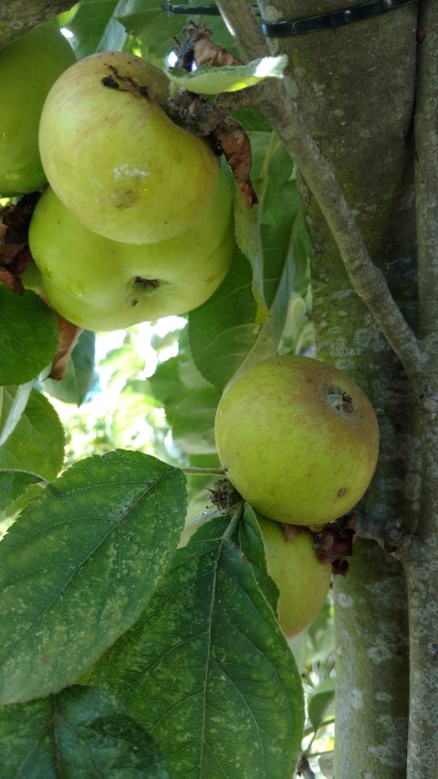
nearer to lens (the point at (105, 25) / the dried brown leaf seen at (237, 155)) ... The dried brown leaf seen at (237, 155).
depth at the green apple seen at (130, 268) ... 441 millimetres.
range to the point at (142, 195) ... 381 millimetres.
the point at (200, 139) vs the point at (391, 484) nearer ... The point at (200, 139).
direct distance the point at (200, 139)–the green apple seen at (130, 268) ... 66 millimetres.
